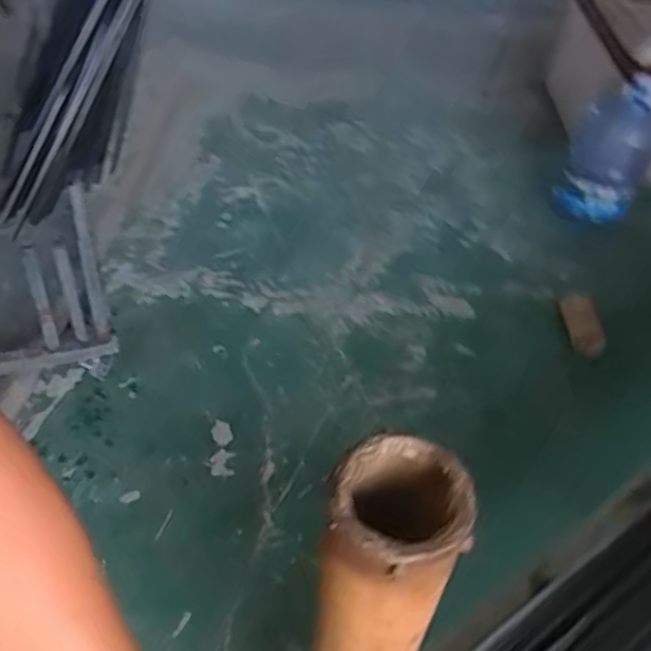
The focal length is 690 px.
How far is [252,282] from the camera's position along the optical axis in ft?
6.925

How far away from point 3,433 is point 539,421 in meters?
1.617

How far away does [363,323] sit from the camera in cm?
202.2

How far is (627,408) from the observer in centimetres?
182.7

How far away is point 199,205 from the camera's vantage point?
2.385 m

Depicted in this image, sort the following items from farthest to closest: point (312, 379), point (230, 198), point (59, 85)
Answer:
point (230, 198) → point (312, 379) → point (59, 85)

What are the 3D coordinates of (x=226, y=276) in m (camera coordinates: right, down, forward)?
(-0.304, -0.149, 2.113)

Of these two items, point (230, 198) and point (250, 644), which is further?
point (230, 198)

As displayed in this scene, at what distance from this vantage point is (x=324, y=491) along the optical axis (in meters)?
1.587

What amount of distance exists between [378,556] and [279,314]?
1.645m

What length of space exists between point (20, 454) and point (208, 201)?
81.85 inches

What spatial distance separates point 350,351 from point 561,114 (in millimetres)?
1312

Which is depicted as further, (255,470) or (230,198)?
(230,198)

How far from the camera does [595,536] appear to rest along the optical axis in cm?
106.8

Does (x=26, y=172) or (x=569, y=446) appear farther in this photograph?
(x=569, y=446)

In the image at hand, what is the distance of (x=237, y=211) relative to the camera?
7.618ft

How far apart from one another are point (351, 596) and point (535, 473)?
1.355 metres

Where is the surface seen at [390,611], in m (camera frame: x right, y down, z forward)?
(0.044, 0.194, 0.467)

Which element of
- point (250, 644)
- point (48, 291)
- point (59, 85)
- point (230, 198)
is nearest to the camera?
point (59, 85)

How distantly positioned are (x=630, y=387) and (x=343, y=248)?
89.3cm

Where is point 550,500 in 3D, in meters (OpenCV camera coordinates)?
(0.518, 0.409, 1.655)

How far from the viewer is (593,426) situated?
5.864 feet

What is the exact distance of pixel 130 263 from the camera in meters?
2.066
